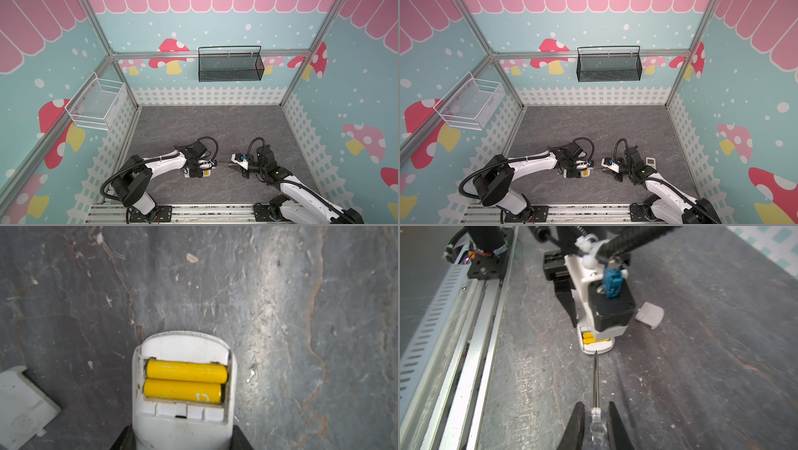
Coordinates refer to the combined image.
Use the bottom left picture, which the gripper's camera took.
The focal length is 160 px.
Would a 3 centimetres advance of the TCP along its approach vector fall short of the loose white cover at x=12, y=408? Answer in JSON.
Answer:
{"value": false}
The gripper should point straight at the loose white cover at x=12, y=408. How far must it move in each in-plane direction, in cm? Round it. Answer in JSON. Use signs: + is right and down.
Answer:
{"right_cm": -11, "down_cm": -1}
